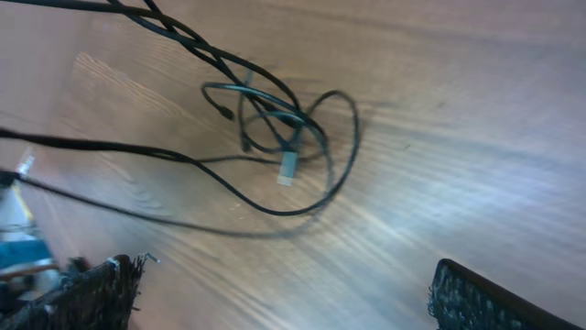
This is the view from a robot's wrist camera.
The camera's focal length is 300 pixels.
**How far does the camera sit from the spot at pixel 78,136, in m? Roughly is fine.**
Approximately 0.70 meters.

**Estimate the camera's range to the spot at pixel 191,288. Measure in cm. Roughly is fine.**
Approximately 44 centimeters.

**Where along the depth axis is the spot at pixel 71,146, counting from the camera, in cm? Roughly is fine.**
The camera is 71 centimeters from the spot at pixel 71,146.

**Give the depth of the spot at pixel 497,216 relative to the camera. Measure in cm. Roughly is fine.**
Looks like 27 centimeters.

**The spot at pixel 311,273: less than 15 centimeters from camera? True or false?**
false

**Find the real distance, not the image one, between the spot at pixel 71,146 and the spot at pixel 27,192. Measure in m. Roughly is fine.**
Best guess: 0.23 meters.

